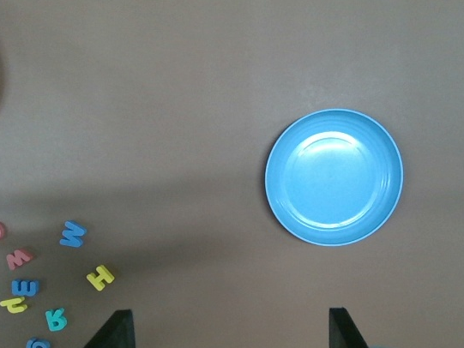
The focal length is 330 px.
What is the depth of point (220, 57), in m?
0.472
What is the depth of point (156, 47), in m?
0.469
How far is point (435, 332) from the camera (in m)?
0.533
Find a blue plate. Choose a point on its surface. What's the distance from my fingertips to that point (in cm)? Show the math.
Where the fingertips would meet: at (232, 313), depth ≈ 16.4 cm
Blue plate: at (334, 167), depth ≈ 49.0 cm
Forward = object depth - fingertip depth = 49.0 - 16.4 = 32.6 cm
Right of the fingertips ≈ 13.0 cm
Down from the fingertips ≈ -9.7 cm
Distance = √(forward² + right² + down²) = √(32.6² + 13.0² + (-9.7)²) = 36.4 cm
